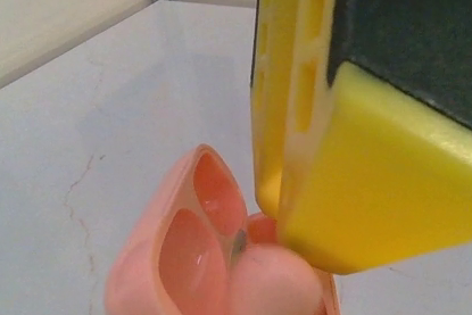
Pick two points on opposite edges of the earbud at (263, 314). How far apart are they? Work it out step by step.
Actual size ≈ 1.4 cm
Endpoints: (228, 314), (320, 314)
Size in the image = 320 - 228 = 92 px
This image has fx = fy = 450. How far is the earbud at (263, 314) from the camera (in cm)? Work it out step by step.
Depth = focal length × actual size / size in the image = 450 × 1.4 / 92 = 6.8 cm
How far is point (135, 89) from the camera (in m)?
0.53
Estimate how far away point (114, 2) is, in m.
0.73
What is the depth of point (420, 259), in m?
0.31
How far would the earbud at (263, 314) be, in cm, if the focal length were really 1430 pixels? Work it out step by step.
Depth = focal length × actual size / size in the image = 1430 × 1.4 / 92 = 21.8 cm
